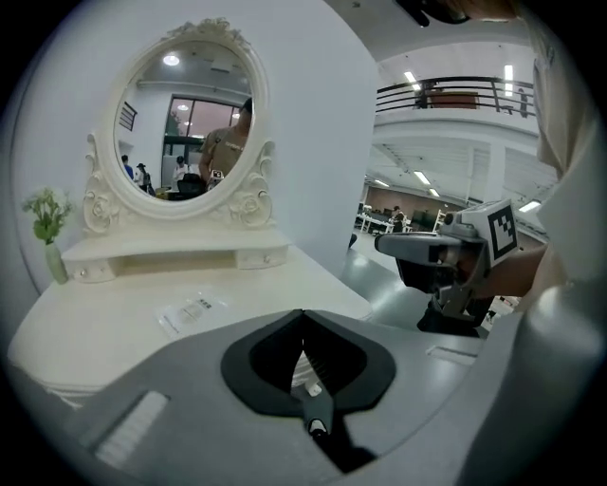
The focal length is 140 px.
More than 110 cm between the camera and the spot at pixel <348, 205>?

No.

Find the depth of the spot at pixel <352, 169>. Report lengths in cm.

75.7

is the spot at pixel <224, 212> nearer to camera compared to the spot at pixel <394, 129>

Yes.

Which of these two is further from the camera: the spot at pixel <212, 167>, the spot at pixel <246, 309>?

spot at pixel <212, 167>

